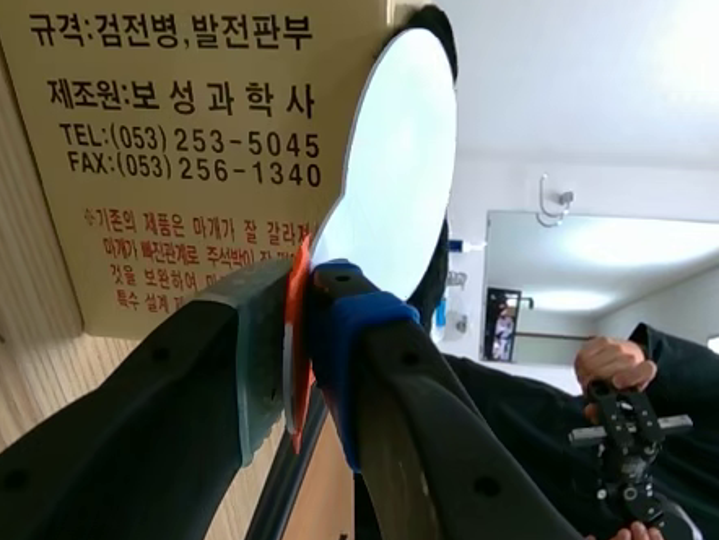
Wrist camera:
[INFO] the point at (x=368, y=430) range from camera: 9.3cm
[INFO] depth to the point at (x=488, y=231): 257.1cm
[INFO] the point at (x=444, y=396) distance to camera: 7.9cm
